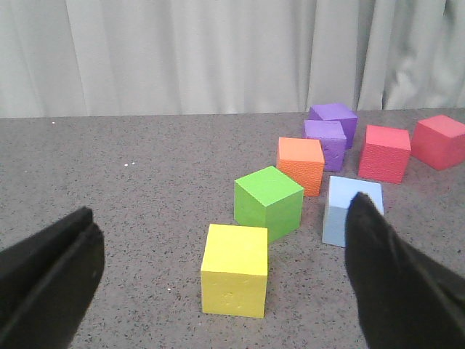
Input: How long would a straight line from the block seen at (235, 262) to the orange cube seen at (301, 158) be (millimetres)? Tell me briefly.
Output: About 203 mm apart.
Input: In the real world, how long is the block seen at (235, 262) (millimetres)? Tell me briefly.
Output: I make the block seen at (235, 262) about 84 mm.
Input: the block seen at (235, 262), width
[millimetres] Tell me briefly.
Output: 59 mm or so.
